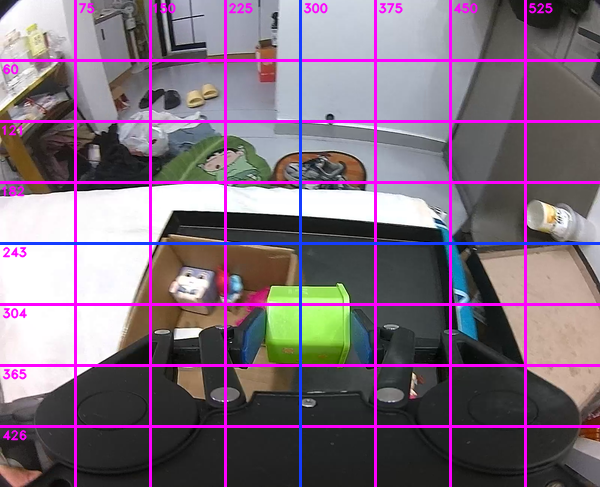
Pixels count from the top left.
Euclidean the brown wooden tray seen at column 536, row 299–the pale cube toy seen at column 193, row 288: 22.5 inches
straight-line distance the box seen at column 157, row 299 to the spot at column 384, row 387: 11.4 inches
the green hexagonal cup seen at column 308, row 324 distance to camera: 5.1 inches
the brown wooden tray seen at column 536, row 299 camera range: 15.2 inches
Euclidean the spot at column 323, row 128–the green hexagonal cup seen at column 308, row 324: 53.6 inches
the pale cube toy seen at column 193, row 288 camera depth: 12.0 inches
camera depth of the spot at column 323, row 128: 52.3 inches
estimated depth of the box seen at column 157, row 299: 10.9 inches
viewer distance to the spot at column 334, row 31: 36.4 inches
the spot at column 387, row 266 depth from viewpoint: 15.1 inches
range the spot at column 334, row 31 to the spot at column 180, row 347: 50.5 inches
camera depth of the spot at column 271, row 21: 67.7 inches
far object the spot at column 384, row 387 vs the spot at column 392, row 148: The spot at column 392, row 148
